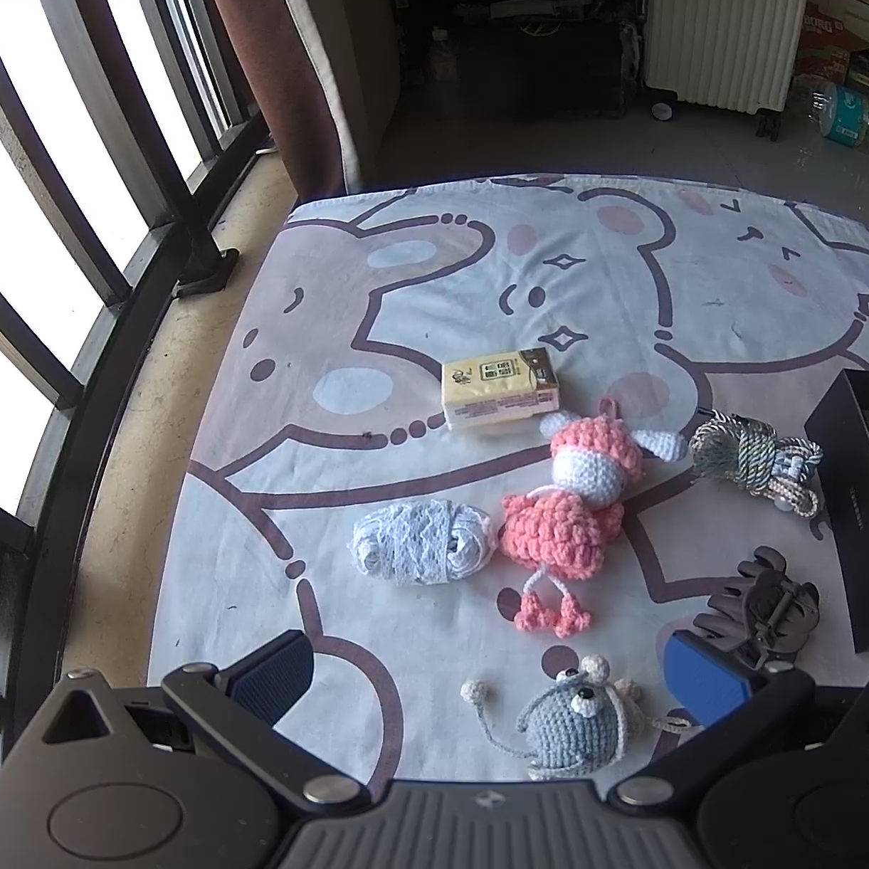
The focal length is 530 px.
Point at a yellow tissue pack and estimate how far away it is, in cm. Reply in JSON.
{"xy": [498, 388], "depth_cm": 33.1}
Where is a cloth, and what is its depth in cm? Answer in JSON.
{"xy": [618, 290], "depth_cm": 41.5}
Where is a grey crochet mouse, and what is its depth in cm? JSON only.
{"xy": [571, 722], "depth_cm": 23.5}
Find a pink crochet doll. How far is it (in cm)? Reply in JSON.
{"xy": [569, 509], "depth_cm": 28.7}
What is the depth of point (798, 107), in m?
0.937
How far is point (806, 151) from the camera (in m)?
0.880
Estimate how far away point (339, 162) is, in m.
0.511
